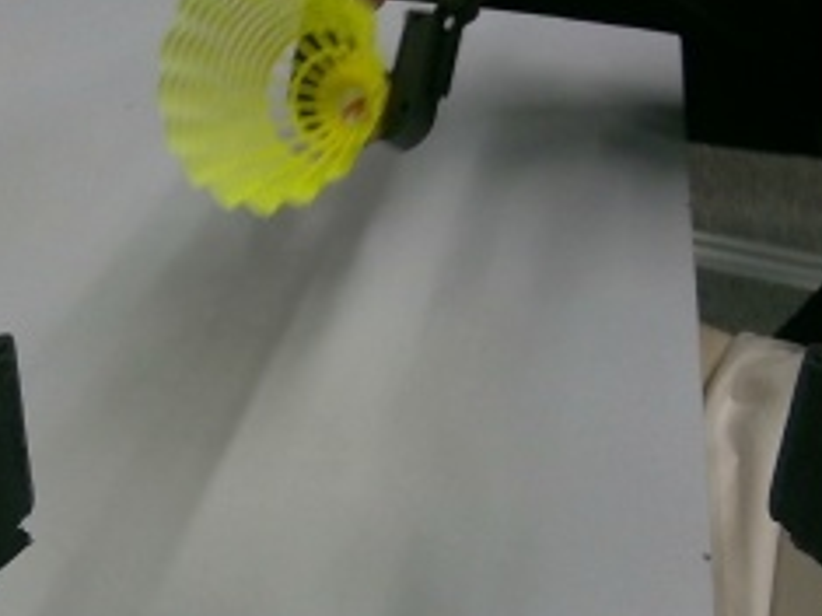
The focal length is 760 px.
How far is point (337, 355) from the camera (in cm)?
31.0
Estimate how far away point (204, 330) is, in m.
0.32
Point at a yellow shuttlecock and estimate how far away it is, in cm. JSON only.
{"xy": [264, 110], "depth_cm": 20.9}
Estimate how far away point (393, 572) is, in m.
0.24
